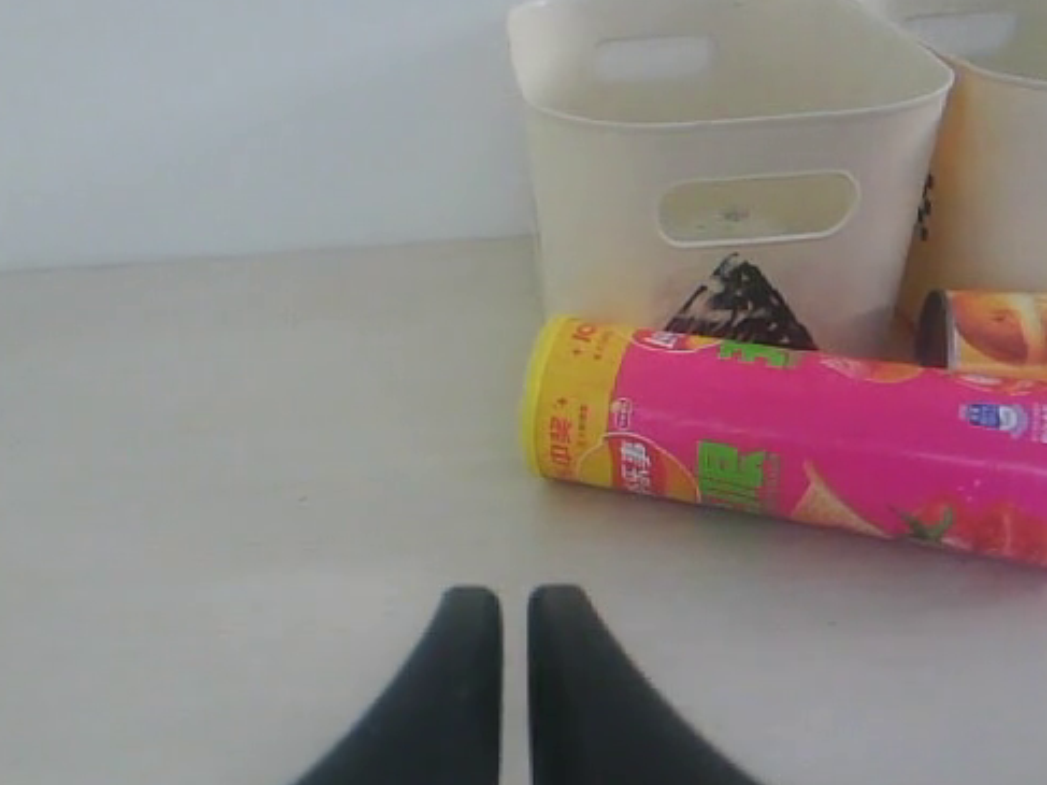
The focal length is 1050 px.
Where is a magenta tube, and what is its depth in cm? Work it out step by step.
Location: (824, 444)
Edge pixels: (811, 522), (833, 358)
Span in the image = √((833 − 811)² + (522 − 358)²) = 165 px
True span ≈ 6.2 cm
Depth = focal length × true span / span in the image = 1050 × 6.2 / 165 = 39.5 cm
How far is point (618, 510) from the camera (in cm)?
44.1
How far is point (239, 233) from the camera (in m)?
0.69
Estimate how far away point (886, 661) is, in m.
0.36
